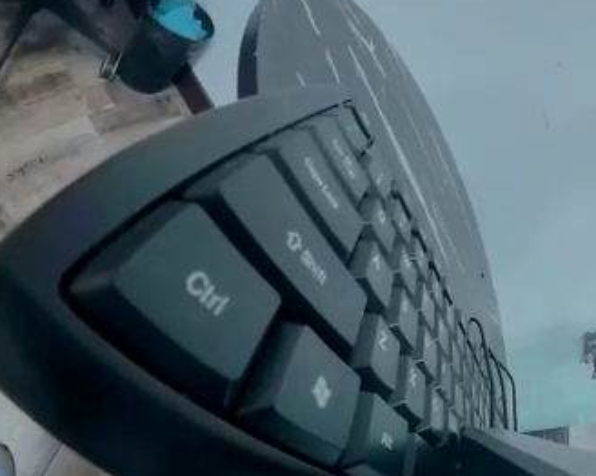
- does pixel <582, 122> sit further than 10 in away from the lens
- yes
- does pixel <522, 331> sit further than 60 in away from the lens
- no
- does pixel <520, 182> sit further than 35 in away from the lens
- no
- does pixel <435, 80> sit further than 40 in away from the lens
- no
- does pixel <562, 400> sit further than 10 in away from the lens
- yes
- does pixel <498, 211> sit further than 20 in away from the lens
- yes
